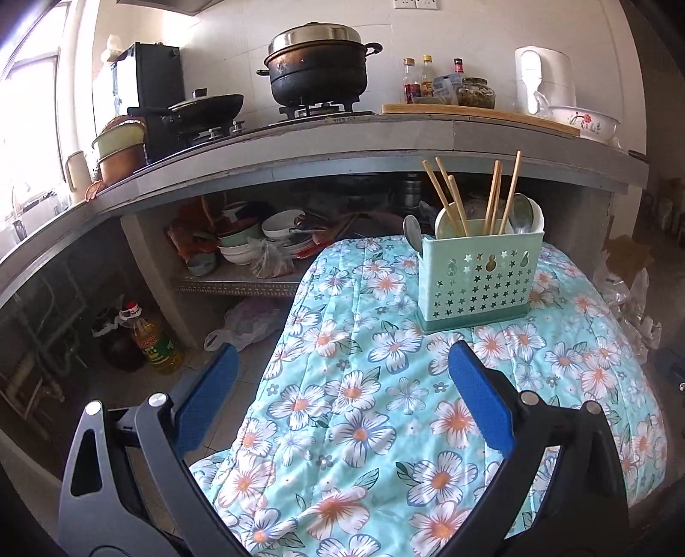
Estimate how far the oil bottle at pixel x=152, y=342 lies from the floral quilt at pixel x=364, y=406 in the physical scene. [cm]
about 98.0cm

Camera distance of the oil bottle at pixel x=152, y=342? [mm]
about 825mm

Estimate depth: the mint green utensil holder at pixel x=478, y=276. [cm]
about 31.9cm

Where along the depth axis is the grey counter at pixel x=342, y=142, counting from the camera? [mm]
about 442mm

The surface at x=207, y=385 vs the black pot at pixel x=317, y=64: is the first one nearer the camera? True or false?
true

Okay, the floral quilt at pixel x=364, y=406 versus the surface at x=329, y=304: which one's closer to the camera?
the floral quilt at pixel x=364, y=406

